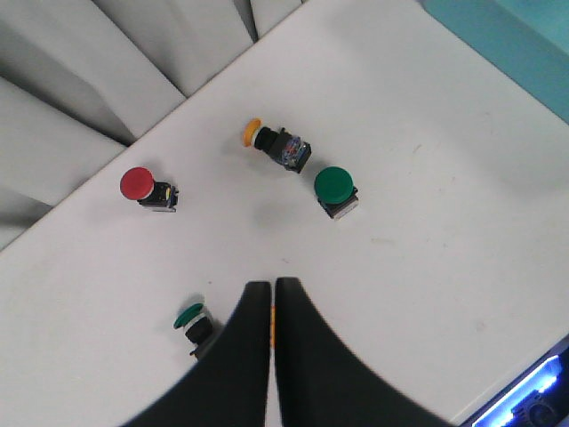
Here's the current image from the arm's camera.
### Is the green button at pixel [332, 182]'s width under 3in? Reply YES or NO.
YES

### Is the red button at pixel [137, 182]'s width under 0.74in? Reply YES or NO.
NO

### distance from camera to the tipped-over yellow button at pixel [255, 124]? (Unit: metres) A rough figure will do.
Somewhere near 0.52m.

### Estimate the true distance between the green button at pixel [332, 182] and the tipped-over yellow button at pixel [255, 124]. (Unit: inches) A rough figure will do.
Estimated: 6in.

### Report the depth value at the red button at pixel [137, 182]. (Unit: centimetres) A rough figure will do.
The red button at pixel [137, 182] sits about 48cm away.

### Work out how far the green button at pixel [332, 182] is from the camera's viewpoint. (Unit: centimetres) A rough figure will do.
43cm or so.

